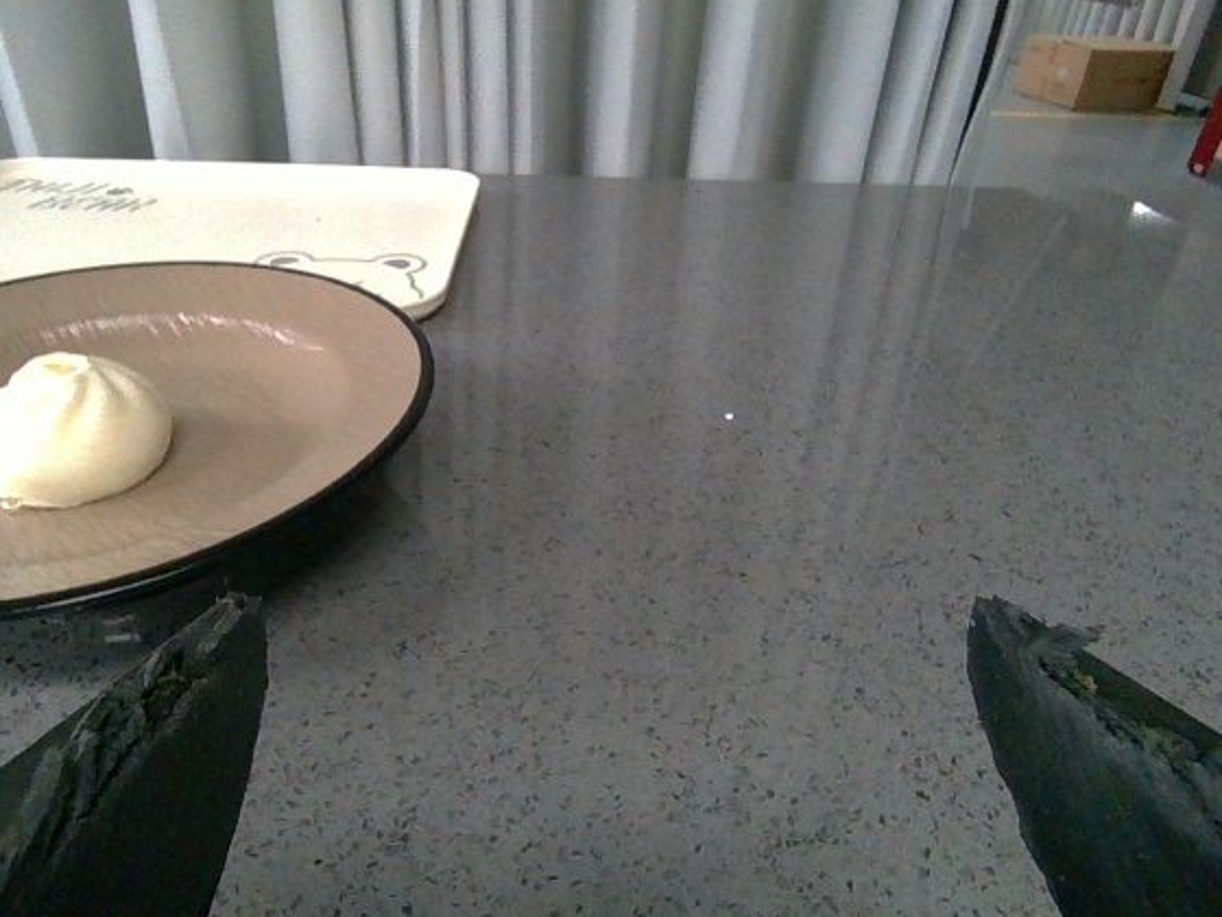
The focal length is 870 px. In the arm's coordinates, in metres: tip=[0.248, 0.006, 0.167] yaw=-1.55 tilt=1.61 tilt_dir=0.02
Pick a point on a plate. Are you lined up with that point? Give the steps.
Plate: at (293, 378)
Spot straight below the gripper: below the image
Error right in the image: about -0.098 m
Error up in the image: about 0.227 m
Image right, in the arm's axes = (cos(yaw), sin(yaw)) = (cos(-1.55), sin(-1.55)) = (0.021, -1.000)
Image up, in the arm's axes = (-sin(yaw), cos(yaw)) = (1.000, 0.021)
Move = error right * image right + error up * image up = -0.098 * (0.021, -1.000) + 0.227 * (1.000, 0.021) = (0.225, 0.103) m
New position = tip + move = (0.248, 0.006) + (0.225, 0.103) = (0.473, 0.109) m
Length of the move = sqrt(0.225^2 + 0.103^2) = 0.247 m
Lined up (within 0.02 m)? 0.247 >= 0.02, so no
